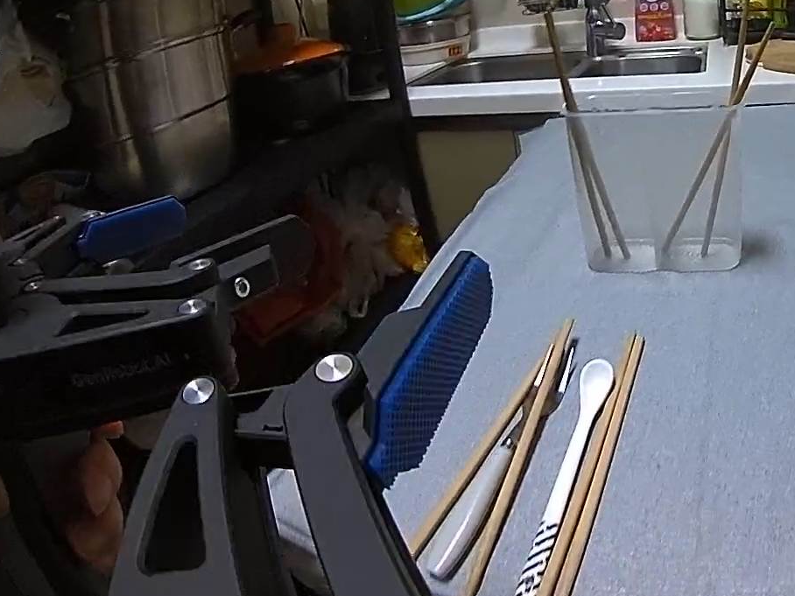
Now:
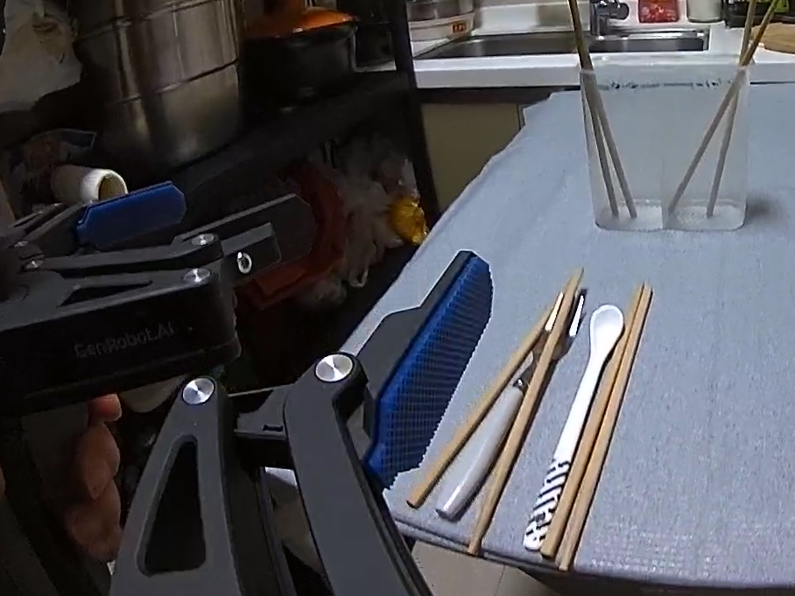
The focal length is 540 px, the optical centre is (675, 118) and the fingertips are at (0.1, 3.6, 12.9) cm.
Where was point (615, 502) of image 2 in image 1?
[604, 565]
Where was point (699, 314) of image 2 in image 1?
[691, 365]
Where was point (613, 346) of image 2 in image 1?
[603, 401]
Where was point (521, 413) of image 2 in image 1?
[510, 471]
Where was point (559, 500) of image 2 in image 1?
[548, 563]
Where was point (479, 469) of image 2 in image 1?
[469, 529]
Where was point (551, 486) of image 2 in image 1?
[539, 549]
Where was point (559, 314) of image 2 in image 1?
[548, 367]
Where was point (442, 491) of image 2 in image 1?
[434, 551]
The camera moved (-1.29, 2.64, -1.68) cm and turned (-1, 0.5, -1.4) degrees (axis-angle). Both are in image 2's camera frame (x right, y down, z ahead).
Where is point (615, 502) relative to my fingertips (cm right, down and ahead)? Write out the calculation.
Same point in image 1: (604, 565)
Lens distortion: too large to triangulate
Estimated depth ≈ 21.9 cm
Right of the camera ≈ -3.0 cm
Down from the camera ≈ 19.3 cm
Offset = (right, down, depth) - fingertips = (-3.0, 19.3, 21.9) - (0.1, 3.6, 12.9) = (-3.1, 15.7, 9.0) cm
Would the fingertips close on that exact spot? no
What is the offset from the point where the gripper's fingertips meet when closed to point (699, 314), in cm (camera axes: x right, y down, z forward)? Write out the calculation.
Same point in image 1: (691, 365)
Lens distortion: too large to triangulate
Estimated depth ≈ 37.1 cm
Right of the camera ≈ 1.7 cm
Down from the camera ≈ 14.2 cm
Offset = (right, down, depth) - fingertips = (1.7, 14.2, 37.1) - (0.1, 3.6, 12.9) = (1.6, 10.6, 24.2) cm
Would the fingertips close on that exact spot? no
